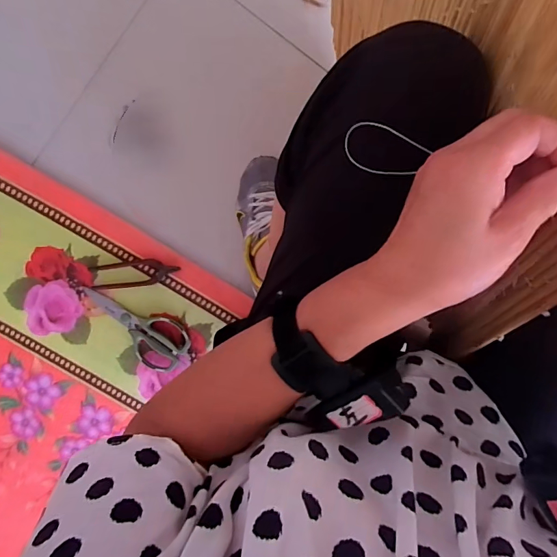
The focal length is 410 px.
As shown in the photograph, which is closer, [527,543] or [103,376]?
[527,543]

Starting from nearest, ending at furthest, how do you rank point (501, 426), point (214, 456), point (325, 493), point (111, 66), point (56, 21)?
point (325, 493), point (214, 456), point (501, 426), point (111, 66), point (56, 21)

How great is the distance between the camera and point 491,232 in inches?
8.31

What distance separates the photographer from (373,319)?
24.4 centimetres

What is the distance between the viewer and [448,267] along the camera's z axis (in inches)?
8.60

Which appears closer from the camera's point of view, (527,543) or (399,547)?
(399,547)

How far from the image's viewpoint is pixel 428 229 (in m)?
0.216

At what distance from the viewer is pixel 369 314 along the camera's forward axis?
244mm

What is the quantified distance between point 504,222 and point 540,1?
0.148m

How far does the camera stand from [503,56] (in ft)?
0.956

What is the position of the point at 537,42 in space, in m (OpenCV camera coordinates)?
(0.160, -0.146, 0.259)

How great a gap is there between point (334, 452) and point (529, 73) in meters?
0.285

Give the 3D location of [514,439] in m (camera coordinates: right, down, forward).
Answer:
(0.211, 0.144, 0.373)

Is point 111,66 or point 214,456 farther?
point 111,66

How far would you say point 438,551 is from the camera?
239mm

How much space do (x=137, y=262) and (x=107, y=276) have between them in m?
0.063

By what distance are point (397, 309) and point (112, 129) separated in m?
0.672

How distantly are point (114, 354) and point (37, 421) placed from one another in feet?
0.655

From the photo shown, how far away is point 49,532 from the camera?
0.784 feet

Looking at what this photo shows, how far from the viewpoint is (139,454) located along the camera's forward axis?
0.902ft

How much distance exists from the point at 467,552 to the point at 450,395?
17.1 cm

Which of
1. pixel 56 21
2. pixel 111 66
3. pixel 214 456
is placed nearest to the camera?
pixel 214 456

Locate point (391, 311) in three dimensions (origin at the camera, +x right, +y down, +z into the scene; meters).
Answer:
(0.065, 0.019, 0.240)
